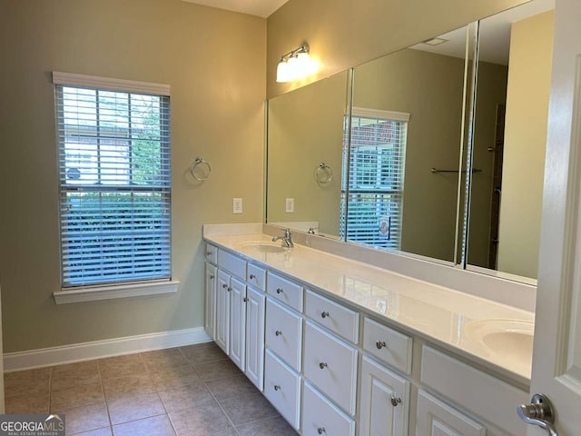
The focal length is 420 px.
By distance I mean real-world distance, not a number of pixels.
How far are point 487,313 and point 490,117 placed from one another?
773 millimetres

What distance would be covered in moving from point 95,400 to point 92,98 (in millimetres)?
1936

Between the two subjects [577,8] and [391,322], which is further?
[391,322]

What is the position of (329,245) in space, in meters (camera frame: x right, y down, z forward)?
(0.25, 0.18, 2.68)

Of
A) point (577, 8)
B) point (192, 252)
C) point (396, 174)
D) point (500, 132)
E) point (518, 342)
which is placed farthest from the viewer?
point (192, 252)

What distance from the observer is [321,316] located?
1.78 m

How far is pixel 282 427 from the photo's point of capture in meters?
2.24

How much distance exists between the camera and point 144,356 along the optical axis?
3.09 meters

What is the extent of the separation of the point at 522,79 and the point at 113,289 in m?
2.77

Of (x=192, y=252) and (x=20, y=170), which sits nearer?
(x=20, y=170)

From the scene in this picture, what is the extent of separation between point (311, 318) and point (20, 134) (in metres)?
2.22

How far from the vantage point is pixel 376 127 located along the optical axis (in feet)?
7.64

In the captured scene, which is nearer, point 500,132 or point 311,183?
point 500,132

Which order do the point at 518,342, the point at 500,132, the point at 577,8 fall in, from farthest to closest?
the point at 500,132, the point at 518,342, the point at 577,8

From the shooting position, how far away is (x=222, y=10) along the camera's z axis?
10.5ft

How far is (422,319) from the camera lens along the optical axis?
1369 mm

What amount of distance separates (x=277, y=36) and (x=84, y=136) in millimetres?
1585

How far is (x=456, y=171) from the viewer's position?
1843mm

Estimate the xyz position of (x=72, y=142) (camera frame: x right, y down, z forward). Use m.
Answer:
(-1.47, -0.51, 2.83)

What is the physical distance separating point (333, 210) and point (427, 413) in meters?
1.55

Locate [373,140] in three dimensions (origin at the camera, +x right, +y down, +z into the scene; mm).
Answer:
(465, -435, 2352)

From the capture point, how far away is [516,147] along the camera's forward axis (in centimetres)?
158

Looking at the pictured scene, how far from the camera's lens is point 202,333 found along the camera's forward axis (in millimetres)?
3379
